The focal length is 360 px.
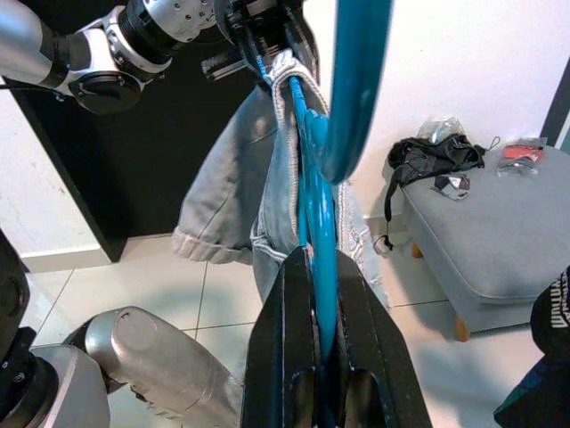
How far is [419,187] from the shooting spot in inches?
39.19

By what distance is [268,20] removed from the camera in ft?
0.851

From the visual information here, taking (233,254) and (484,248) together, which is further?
(484,248)

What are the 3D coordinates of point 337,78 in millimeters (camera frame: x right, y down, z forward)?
(9, -23, 64)

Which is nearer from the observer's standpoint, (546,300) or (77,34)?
(77,34)

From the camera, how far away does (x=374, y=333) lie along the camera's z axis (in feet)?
0.230

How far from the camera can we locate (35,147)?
1.157m

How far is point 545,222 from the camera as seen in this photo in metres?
0.863

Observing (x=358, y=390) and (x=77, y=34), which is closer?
(x=358, y=390)

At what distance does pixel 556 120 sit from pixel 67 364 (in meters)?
1.288

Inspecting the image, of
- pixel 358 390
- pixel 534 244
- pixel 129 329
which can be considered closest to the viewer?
pixel 358 390

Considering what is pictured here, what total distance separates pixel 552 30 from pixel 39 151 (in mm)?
1527

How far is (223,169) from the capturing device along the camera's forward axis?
308 mm

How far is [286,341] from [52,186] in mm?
1433

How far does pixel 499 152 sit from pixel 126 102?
102.6 cm

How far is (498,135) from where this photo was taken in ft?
3.535

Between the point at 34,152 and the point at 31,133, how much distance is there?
0.218ft

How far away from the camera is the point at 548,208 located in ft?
2.917

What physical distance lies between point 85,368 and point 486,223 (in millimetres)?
871

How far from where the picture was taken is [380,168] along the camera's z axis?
1147 millimetres

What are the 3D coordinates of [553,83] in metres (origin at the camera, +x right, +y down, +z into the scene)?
(0.744, -0.341, 1.009)

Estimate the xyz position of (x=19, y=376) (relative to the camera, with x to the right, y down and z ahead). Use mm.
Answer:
(-215, 137, 291)

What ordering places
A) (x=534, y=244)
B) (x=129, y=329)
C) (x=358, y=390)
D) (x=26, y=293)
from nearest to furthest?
(x=358, y=390), (x=26, y=293), (x=129, y=329), (x=534, y=244)
